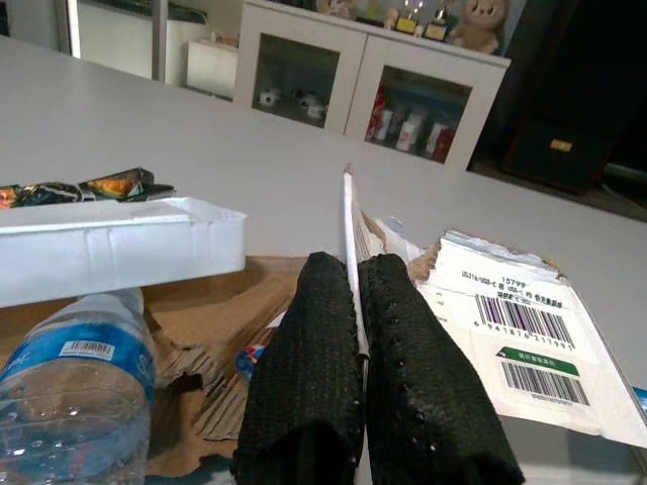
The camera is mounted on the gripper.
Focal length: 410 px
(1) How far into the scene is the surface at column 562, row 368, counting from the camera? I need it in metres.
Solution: approx. 0.126 m
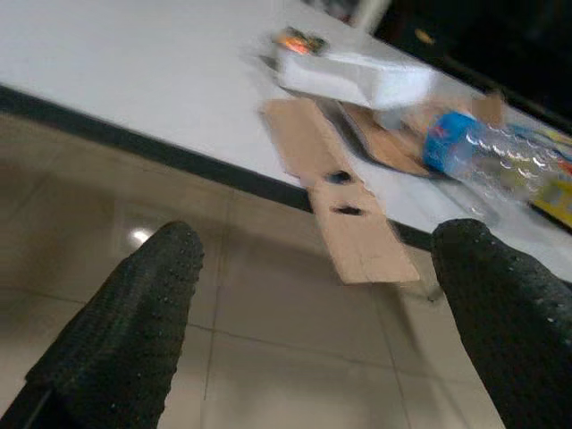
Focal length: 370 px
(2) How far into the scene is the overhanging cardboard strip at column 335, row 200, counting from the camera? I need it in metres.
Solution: approx. 0.214 m
